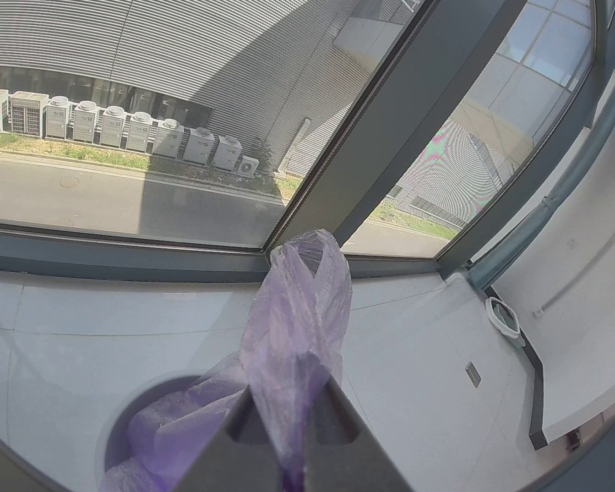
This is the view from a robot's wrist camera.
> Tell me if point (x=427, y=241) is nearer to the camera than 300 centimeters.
Yes
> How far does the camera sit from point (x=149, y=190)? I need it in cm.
43.8
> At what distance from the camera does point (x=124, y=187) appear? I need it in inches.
16.0
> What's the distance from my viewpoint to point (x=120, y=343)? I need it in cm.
38.1
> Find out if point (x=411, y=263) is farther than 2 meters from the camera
No
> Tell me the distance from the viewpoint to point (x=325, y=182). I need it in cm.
54.9
